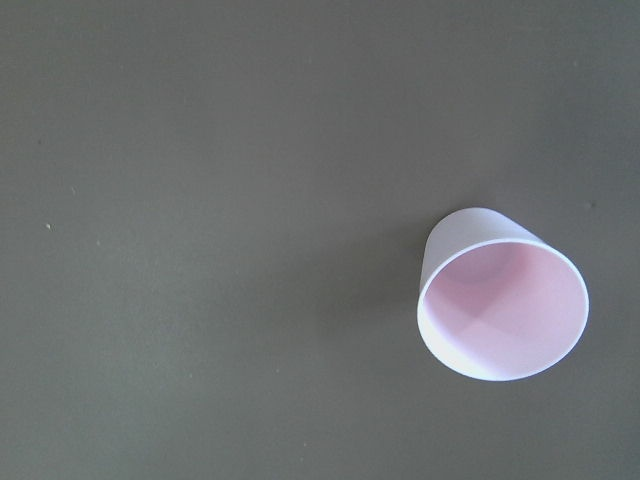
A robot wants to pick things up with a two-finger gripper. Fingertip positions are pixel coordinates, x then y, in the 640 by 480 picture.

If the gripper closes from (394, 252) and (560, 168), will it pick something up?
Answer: No

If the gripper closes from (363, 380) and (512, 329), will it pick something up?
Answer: No

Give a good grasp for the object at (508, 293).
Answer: [[409, 316], [575, 253]]

